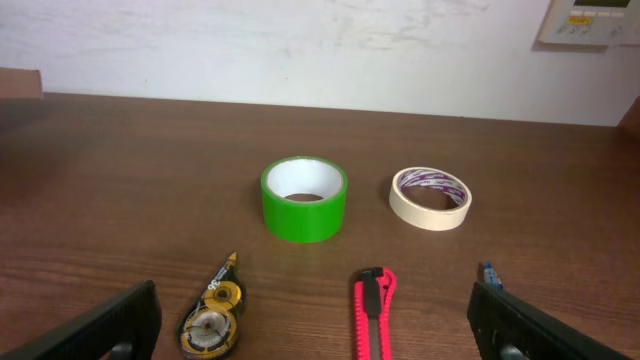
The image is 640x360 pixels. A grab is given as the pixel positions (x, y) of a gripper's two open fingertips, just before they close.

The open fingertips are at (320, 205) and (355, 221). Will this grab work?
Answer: Yes

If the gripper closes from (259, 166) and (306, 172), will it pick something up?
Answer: No

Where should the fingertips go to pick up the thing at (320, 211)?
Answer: [[310, 197], [363, 202]]

